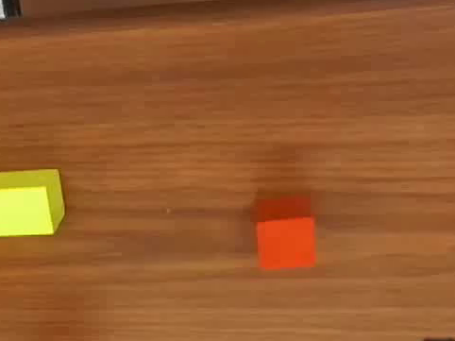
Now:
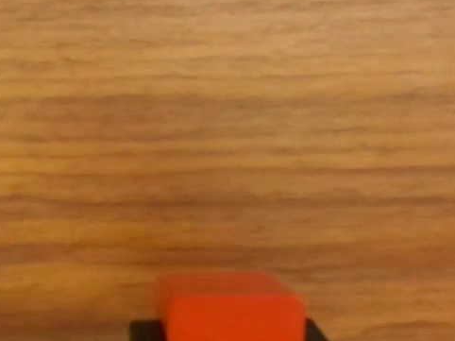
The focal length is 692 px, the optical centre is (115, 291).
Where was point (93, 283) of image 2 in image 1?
[227, 228]
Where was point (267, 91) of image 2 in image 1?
[322, 139]
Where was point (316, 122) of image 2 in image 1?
[348, 155]
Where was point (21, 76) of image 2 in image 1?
[195, 132]
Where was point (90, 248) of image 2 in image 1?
[226, 212]
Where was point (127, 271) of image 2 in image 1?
[245, 223]
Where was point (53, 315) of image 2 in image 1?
[206, 241]
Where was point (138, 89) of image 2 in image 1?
[254, 138]
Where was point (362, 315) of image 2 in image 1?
[368, 247]
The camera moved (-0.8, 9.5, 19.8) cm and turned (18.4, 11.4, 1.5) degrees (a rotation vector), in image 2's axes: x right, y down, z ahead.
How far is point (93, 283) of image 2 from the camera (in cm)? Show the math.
In image 1: (227, 228)
Lens distortion: small
With the camera's turn undone = (227, 228) rotated by (-18.4, -11.4, -1.5) degrees = (89, 452)
Disparity in y = 452 - 283 = 169 px
Pixels from centre = 452 - 291 = 161 px
Depth = (focal length * move down - pixels from centre * move ahead) / disparity = (692 * 9.5 - 161 * 19.8) / 169 = (6574 - 3187.8) / 169 = 3386.2 / 169 = 20.0 cm
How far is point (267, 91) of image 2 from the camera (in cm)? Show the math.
In image 1: (322, 139)
Lens distortion: small
With the camera's turn undone = (322, 139) rotated by (-18.4, -11.4, -1.5) degrees = (174, 363)
Disparity in y = 363 - 91 = 272 px
Pixels from centre = 363 - 291 = 72 px
Depth = (focal length * move down - pixels from centre * move ahead) / disparity = (692 * 9.5 - 72 * 19.8) / 272 = (6574 - 1425.6) / 272 = 5148.4 / 272 = 18.9 cm
